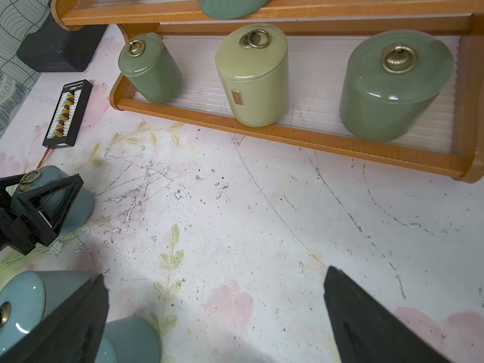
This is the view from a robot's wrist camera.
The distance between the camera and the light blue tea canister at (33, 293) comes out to 240mm.
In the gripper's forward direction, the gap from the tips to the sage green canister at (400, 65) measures 134mm.
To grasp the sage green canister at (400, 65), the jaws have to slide right.
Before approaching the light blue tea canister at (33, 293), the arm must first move 192mm left and 141mm down.
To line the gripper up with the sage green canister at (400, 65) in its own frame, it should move 150mm right and 67mm up.
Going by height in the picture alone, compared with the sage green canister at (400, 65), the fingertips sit lower.
